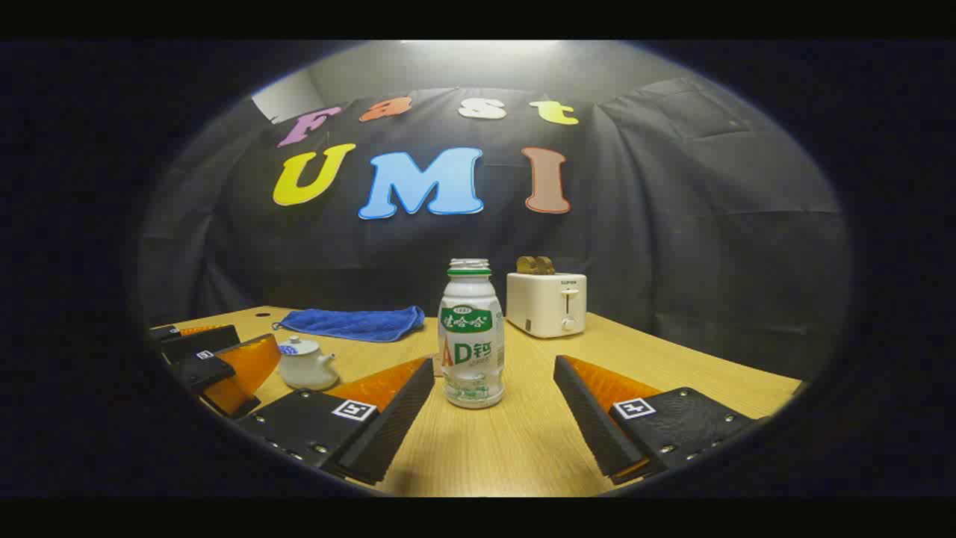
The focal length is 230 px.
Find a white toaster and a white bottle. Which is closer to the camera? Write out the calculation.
White toaster: at (546, 307), depth ≈ 41.6 cm
White bottle: at (469, 311), depth ≈ 19.1 cm
Depths: 19.1 < 41.6
Closer to the camera: white bottle
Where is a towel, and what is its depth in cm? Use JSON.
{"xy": [353, 326], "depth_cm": 40.0}
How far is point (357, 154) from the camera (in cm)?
48.9
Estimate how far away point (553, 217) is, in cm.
60.3
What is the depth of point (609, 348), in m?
0.336
